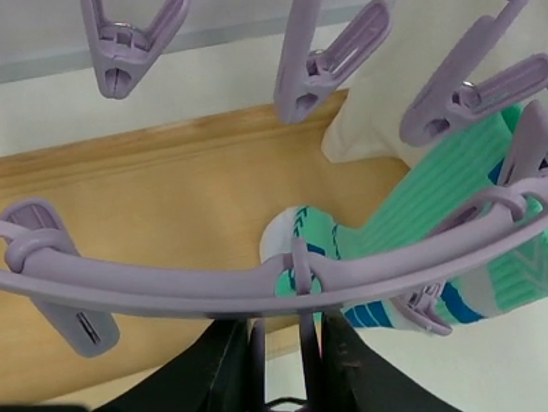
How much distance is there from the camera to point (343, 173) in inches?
22.95

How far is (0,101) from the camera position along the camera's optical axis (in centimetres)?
56.9

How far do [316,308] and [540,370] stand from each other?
0.501 metres

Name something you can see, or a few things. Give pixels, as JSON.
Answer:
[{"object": "hanger", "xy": [178, 285]}]

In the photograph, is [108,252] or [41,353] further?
[108,252]

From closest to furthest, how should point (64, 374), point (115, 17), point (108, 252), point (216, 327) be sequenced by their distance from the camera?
point (216, 327) → point (64, 374) → point (108, 252) → point (115, 17)

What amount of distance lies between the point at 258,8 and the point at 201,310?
59.1cm

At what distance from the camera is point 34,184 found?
0.513 metres

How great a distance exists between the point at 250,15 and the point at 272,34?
3.4 cm

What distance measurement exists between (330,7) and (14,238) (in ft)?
2.109

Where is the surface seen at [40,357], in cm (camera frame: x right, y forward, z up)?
(-20.6, 46.2, -13.4)

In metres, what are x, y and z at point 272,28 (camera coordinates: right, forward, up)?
(-0.001, 0.665, 0.214)

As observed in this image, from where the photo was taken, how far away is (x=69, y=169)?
0.513 meters

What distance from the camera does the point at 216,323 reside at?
12.2 cm

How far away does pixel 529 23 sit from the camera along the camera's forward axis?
0.318m

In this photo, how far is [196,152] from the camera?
0.562 meters

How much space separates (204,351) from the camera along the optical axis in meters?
0.104

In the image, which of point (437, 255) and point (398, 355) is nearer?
point (437, 255)
